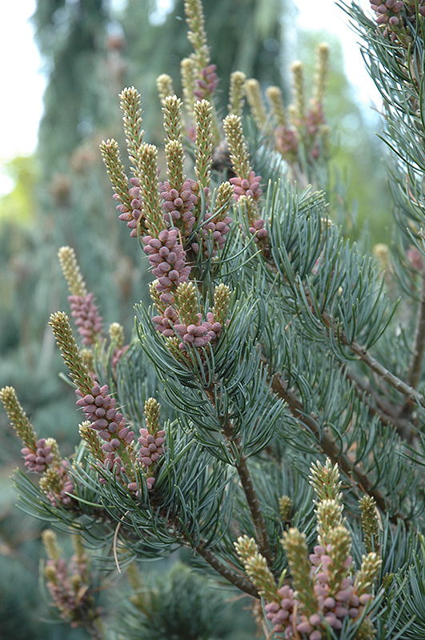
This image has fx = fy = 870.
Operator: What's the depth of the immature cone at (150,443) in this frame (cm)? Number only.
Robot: 47.3
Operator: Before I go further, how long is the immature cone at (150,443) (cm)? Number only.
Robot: 5.3
